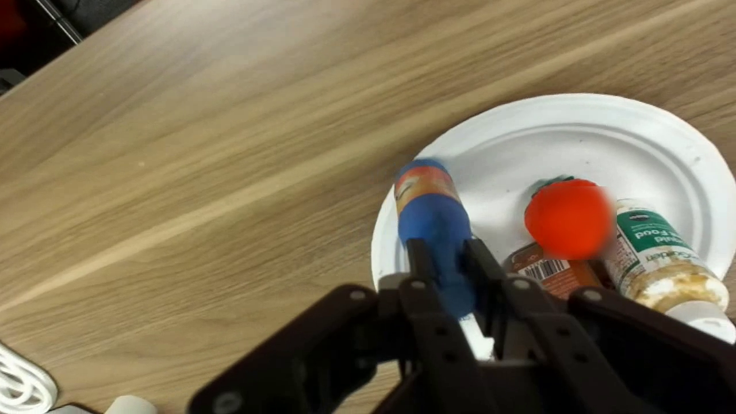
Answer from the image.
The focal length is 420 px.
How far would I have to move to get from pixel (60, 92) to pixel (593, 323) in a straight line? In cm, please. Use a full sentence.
Measured point to point, pixel (60, 92) and pixel (593, 323) are 30.9 centimetres apart.
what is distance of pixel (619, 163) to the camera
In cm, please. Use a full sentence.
In this image, the depth of pixel (619, 163) is roughly 24.7 centimetres.
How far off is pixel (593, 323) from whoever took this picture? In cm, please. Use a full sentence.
Seen from the camera, pixel (593, 323) lies at a depth of 11.4 centimetres.
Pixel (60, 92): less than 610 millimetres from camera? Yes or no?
yes
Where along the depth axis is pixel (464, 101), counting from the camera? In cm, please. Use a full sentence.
Pixel (464, 101) appears at a camera distance of 24.0 centimetres.
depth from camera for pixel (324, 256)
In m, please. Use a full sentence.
Pixel (324, 256) has a depth from the camera of 0.306 metres.
